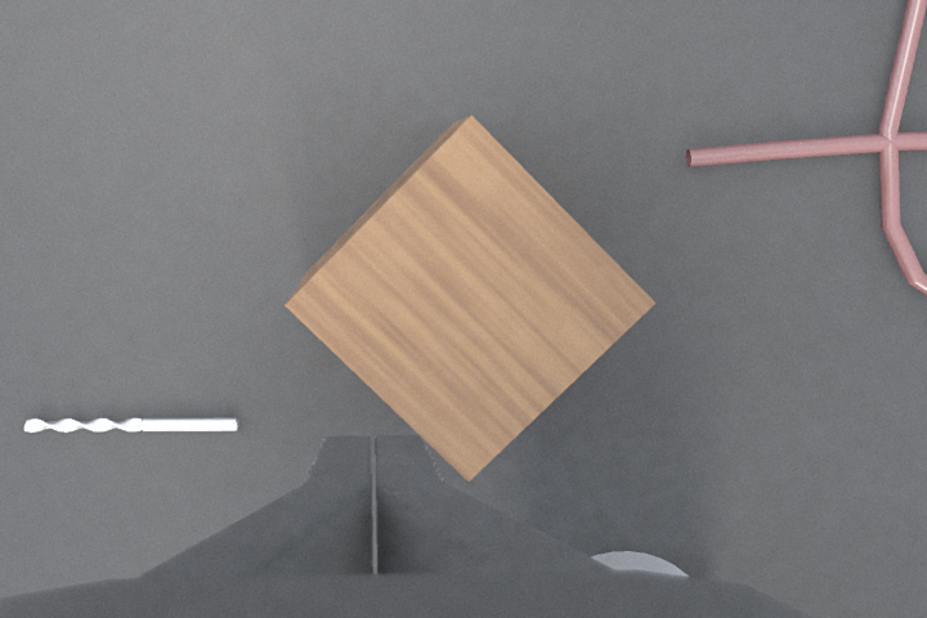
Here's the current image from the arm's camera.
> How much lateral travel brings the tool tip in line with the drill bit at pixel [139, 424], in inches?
2.5in left, more or less.
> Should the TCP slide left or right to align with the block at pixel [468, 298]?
My answer: right.
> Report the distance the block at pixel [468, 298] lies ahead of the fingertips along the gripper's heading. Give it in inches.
1.5in.
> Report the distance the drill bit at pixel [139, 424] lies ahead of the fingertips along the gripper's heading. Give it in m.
About 0.094m.
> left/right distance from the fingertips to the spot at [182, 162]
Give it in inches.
My estimate is 2.0in left.
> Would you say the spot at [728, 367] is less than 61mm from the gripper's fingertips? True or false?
False.
